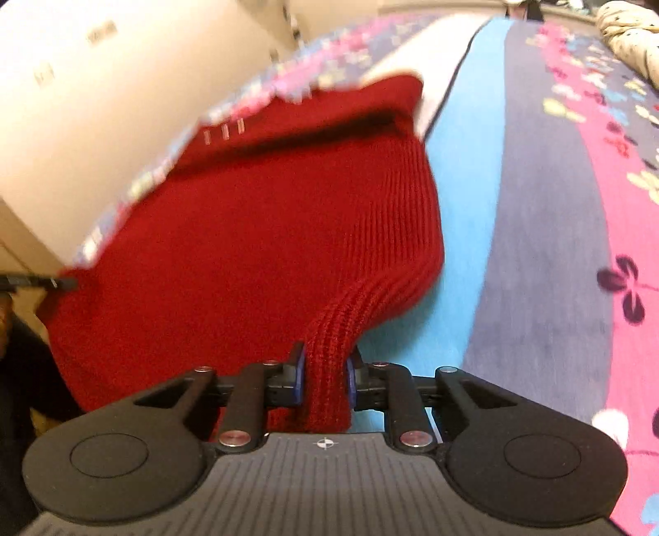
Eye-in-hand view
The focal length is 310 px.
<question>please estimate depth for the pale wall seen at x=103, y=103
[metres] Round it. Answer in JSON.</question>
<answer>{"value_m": 1.00}</answer>
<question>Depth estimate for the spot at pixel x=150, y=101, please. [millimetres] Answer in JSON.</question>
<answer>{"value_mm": 1212}</answer>
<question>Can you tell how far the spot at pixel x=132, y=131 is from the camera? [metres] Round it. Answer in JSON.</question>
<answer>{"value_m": 1.19}</answer>
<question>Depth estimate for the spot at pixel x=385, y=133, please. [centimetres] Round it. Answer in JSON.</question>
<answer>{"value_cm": 34}</answer>
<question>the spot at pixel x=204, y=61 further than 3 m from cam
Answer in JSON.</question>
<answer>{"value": false}</answer>
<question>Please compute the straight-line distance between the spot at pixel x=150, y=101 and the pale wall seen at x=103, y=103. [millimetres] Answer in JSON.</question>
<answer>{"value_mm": 270}</answer>
